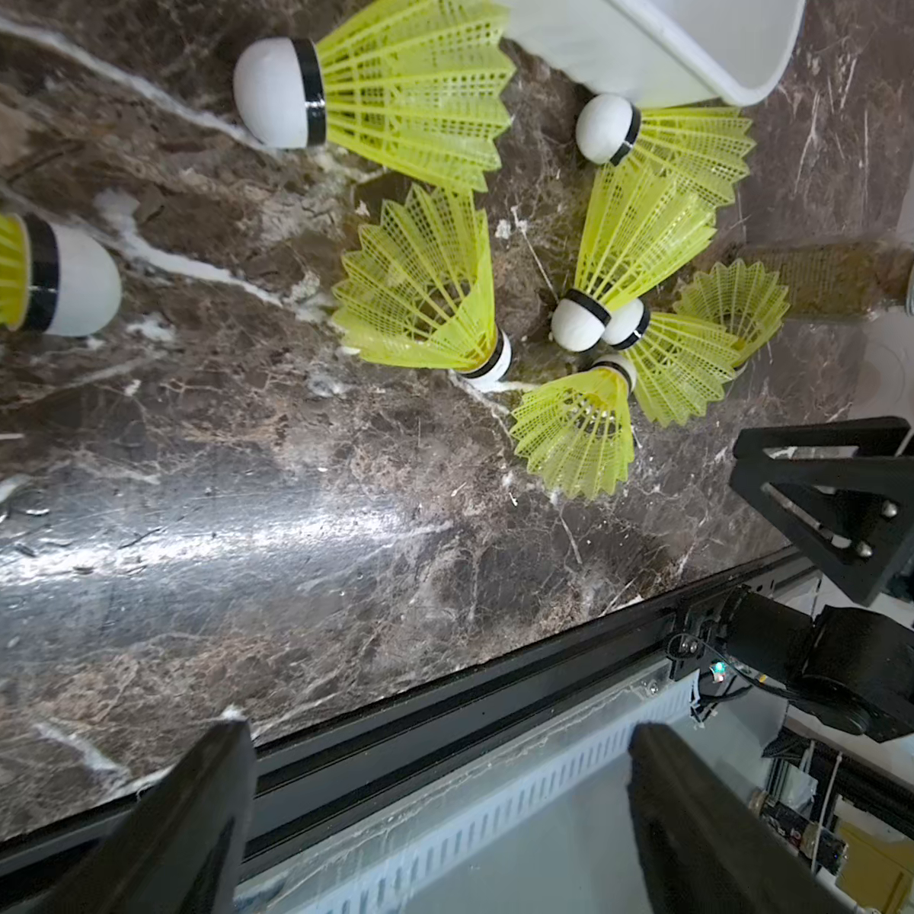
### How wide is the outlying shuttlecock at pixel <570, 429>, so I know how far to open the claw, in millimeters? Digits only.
59

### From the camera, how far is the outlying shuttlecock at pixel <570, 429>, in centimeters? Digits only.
26.9

